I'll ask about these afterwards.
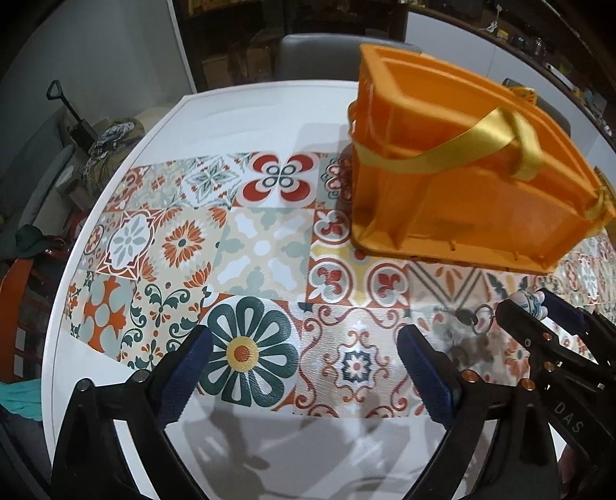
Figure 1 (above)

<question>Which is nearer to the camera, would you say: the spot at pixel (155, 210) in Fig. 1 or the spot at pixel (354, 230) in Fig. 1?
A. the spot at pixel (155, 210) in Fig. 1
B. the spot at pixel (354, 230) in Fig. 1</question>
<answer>B. the spot at pixel (354, 230) in Fig. 1</answer>
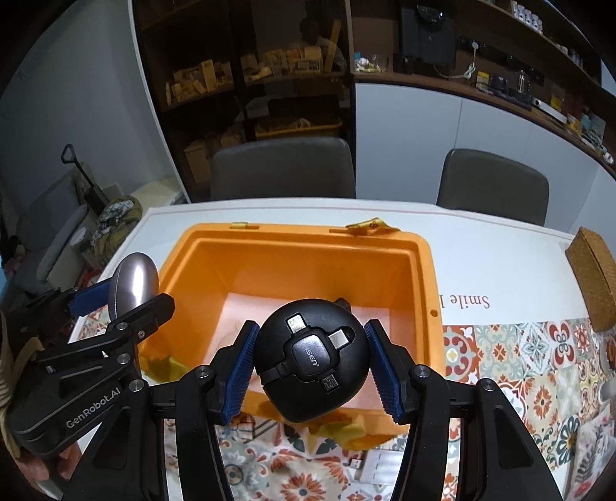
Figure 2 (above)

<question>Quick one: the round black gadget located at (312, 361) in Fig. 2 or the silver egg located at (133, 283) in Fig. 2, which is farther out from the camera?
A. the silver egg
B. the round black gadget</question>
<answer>A. the silver egg</answer>
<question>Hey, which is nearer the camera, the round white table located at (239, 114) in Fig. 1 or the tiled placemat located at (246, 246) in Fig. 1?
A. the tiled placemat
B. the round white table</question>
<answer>A. the tiled placemat</answer>
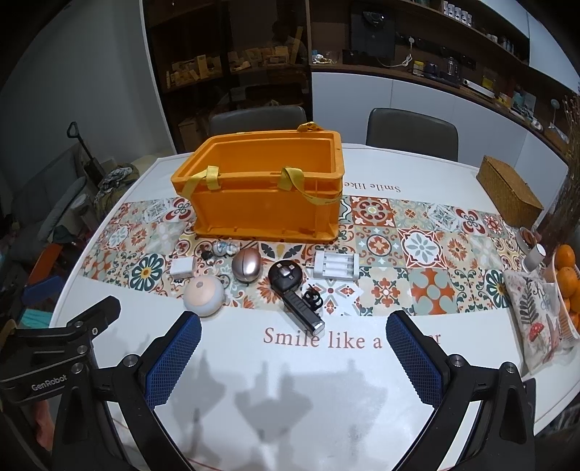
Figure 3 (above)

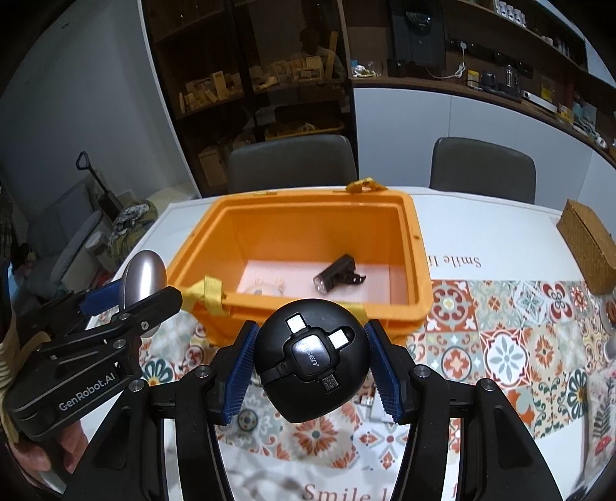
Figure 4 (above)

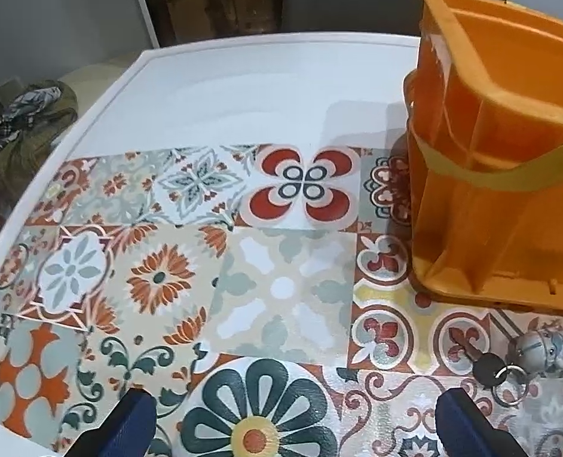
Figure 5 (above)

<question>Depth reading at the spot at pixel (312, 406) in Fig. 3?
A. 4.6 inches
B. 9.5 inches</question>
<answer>B. 9.5 inches</answer>
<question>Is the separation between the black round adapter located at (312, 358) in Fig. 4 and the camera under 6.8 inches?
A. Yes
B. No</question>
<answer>A. Yes</answer>
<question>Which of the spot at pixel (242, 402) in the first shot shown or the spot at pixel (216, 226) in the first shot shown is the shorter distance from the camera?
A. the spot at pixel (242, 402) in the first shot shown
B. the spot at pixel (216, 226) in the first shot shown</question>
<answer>A. the spot at pixel (242, 402) in the first shot shown</answer>
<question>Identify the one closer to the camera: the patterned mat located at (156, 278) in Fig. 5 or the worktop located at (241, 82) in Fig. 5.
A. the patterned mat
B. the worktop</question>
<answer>A. the patterned mat</answer>
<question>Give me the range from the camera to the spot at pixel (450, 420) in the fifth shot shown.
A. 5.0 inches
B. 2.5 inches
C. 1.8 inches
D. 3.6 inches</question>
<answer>D. 3.6 inches</answer>
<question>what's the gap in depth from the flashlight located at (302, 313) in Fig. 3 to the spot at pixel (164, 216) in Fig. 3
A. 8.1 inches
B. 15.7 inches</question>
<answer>A. 8.1 inches</answer>
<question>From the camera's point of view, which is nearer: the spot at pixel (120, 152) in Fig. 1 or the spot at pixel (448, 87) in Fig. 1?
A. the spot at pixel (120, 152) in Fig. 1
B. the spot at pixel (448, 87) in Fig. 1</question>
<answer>B. the spot at pixel (448, 87) in Fig. 1</answer>
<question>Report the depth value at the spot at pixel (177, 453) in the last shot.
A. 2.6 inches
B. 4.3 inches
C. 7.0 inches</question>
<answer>C. 7.0 inches</answer>
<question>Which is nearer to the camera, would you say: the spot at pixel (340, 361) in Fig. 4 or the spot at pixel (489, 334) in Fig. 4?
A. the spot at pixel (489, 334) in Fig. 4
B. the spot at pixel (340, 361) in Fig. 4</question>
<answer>B. the spot at pixel (340, 361) in Fig. 4</answer>
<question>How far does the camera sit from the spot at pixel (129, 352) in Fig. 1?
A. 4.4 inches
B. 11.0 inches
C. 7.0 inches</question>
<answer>C. 7.0 inches</answer>
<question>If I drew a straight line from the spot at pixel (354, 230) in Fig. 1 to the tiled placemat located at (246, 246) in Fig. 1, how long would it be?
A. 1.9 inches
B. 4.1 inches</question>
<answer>B. 4.1 inches</answer>
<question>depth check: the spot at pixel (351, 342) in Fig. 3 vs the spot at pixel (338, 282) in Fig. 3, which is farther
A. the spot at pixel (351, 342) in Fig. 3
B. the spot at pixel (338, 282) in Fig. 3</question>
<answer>B. the spot at pixel (338, 282) in Fig. 3</answer>
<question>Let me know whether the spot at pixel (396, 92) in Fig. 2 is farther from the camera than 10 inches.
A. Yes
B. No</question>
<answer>A. Yes</answer>
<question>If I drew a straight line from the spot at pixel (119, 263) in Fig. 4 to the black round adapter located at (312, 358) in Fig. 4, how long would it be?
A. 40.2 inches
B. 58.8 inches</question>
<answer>B. 58.8 inches</answer>
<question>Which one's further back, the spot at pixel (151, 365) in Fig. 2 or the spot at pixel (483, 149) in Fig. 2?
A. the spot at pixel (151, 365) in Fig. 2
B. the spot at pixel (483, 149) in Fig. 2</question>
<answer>B. the spot at pixel (483, 149) in Fig. 2</answer>
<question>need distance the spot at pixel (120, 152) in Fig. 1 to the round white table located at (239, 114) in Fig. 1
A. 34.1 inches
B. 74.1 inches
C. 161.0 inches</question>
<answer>A. 34.1 inches</answer>
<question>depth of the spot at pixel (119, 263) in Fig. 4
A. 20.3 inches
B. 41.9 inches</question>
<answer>B. 41.9 inches</answer>
